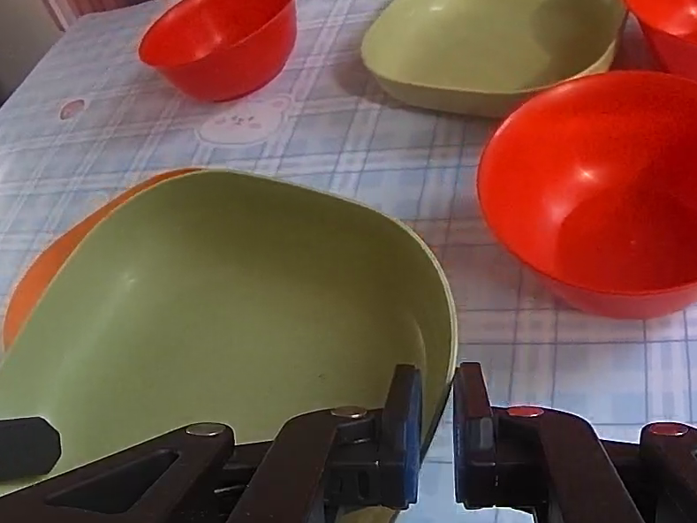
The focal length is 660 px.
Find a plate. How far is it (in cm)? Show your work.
Pixel: (478, 34)
Endpoints: (365, 35), (617, 35)
Size in the image = 617 - 365 = 252 px
Physical size: about 14.7 cm
Depth = focal length * physical size / size in the image = 660 * 14.7 / 252 = 38.5 cm
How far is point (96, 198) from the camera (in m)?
0.388
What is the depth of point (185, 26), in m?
0.440
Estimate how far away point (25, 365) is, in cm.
17.3
